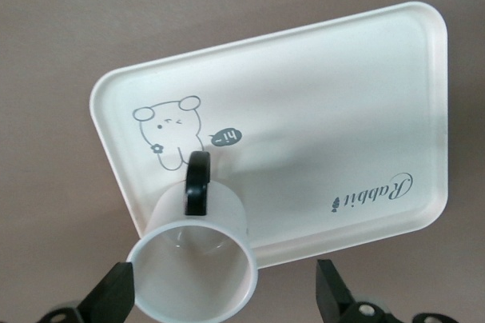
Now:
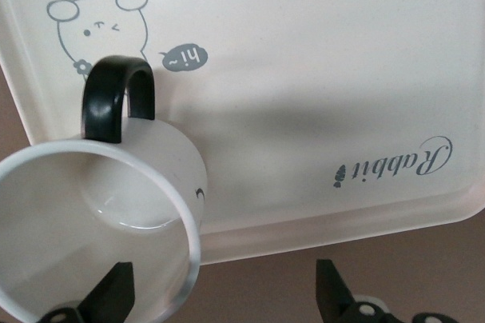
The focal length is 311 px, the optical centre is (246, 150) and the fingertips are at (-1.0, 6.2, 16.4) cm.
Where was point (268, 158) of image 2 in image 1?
[285, 197]
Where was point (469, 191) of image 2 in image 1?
[426, 207]
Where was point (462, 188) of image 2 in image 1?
[421, 205]
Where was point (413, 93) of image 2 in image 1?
[382, 147]
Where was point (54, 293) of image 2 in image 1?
[167, 301]
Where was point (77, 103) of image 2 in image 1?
[154, 172]
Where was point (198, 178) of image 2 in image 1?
[245, 221]
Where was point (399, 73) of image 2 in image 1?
[371, 135]
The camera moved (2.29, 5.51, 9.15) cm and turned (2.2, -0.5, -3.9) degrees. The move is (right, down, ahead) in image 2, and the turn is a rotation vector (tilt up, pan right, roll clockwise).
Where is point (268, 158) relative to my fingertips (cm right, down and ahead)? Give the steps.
In image 1: (285, 197)
Lens distortion: small
Corrected for the turn = (285, 197) rotated by (-2.2, 0.5, 3.9) degrees = (284, 212)
Disparity in y = 212 − 158 = 54 px
Pixels from centre = 212 − 150 = 62 px
Depth = (focal length × move down − pixels from centre × move ahead) / disparity = (311 × 5.51 − 62 × 9.15) / 54 = (1713.61 − 567.3) / 54 = 1146.31 / 54 = 21.2 cm
Right of the camera = (x − centre x) × depth / focal length = (268 − 246) × 21.2 / 311 = 1.5 cm
Down from the camera = (y − centre y) × depth / focal length = (158 − 150) × 21.2 / 311 = 0.5 cm
Offset = (right, down, depth) − fingertips = (1.5, 0.5, 21.2) − (-1.0, 6.2, 16.4) = (2.5, -5.7, 4.8) cm
Between the fingers? no
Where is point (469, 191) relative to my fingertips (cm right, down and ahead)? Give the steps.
In image 1: (426, 207)
Lens distortion: small
Corrected for the turn = (426, 207) rotated by (-2.2, 0.5, 3.9) degrees = (426, 232)
Disparity in x = 426 − 469 = -43 px
Pixels from centre = 426 − 246 = 180 px
Depth = (focal length × move right − pixels from centre × move ahead) / disparity = (311 × 2.29 − 180 × 9.15) / (-43) = (712.19 − 1647) / (-43) = -934.81 / (-43) = 21.7 cm
Right of the camera ≈ 15.8 cm
Down from the camera ≈ 2.9 cm
Offset = (right, down, depth) − fingertips = (15.8, 2.9, 21.7) − (-1.0, 6.2, 16.4) = (16.8, -3.3, 5.3) cm
Between the fingers? no
